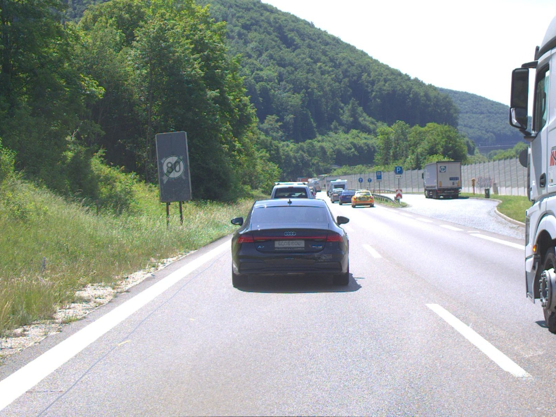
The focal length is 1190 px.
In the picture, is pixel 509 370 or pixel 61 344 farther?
pixel 61 344

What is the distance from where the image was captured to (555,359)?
36.2 feet

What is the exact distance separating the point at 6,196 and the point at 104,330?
1882cm

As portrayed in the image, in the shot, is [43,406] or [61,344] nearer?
[43,406]

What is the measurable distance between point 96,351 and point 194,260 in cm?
1525

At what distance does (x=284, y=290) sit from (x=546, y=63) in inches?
275

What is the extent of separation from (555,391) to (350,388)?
1.60 m

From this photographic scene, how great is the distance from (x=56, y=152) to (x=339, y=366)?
32.7 metres

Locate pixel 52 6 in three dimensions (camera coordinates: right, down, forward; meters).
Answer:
(-8.68, -7.76, 45.85)

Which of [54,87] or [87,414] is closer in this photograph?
[87,414]

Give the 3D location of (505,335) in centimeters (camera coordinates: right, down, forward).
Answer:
(244, 135, 1281)

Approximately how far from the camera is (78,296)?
17.3 metres

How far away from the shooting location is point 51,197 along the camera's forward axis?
3517cm

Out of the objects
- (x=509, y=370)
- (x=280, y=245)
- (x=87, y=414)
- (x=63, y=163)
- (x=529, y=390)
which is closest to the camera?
(x=87, y=414)

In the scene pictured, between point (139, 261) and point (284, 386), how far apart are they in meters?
18.1

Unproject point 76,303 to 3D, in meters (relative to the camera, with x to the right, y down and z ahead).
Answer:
(-2.76, 1.30, 16.37)

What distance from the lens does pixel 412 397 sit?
891cm

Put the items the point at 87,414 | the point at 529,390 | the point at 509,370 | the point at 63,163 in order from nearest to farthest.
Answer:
the point at 87,414
the point at 529,390
the point at 509,370
the point at 63,163

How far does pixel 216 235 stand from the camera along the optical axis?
35.1 meters

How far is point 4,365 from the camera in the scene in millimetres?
10571

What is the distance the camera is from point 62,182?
134 feet

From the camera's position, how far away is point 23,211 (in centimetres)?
3048

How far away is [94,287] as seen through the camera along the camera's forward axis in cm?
1990
